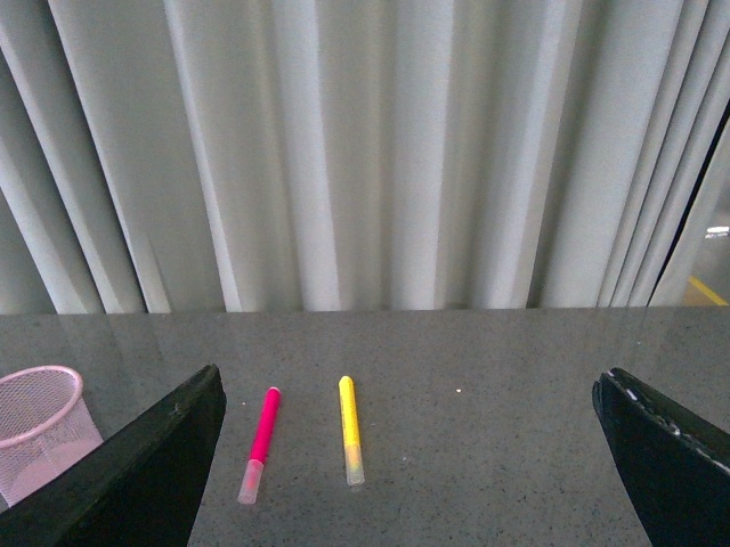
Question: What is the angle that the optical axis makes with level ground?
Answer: Approx. 27 deg.

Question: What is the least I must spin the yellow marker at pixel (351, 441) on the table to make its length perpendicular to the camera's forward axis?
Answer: Approx. 84 deg.

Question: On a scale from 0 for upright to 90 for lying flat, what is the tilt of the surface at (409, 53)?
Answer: Approx. 3 deg.

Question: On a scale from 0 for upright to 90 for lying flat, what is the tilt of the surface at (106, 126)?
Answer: Approx. 9 deg.

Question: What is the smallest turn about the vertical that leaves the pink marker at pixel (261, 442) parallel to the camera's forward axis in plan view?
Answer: Approx. 2 deg.

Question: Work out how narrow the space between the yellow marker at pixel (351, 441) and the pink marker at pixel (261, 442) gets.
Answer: Approx. 6 cm.

